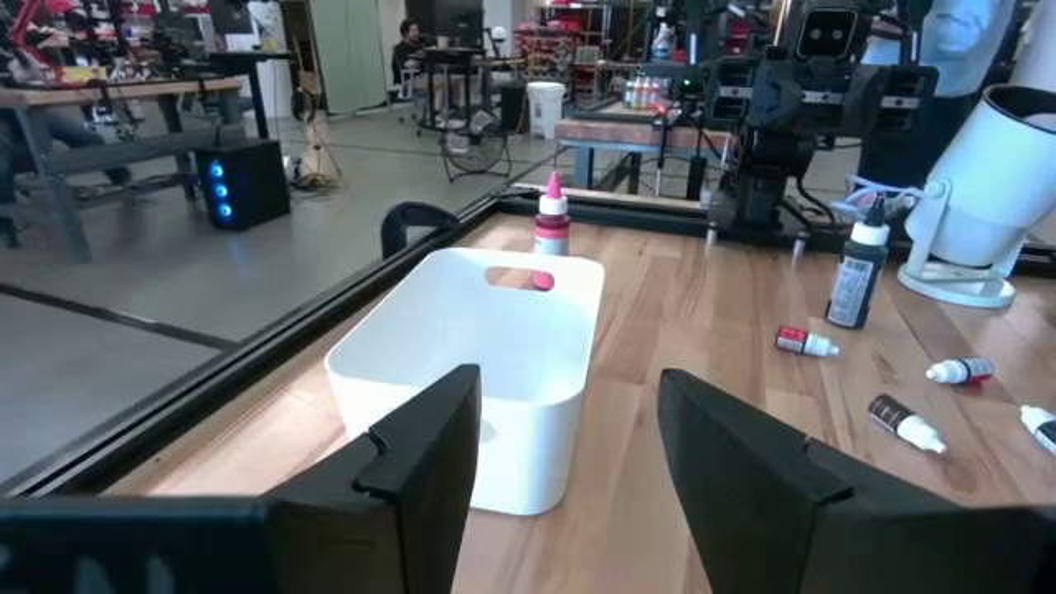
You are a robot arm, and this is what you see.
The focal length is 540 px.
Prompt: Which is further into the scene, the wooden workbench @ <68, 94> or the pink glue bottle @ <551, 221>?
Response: The wooden workbench.

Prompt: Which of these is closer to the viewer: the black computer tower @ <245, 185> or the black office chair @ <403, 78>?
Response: The black computer tower.

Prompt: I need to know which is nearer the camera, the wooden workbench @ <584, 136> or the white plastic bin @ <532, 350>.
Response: The white plastic bin.

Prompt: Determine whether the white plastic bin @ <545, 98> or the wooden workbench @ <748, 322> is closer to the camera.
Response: The wooden workbench.

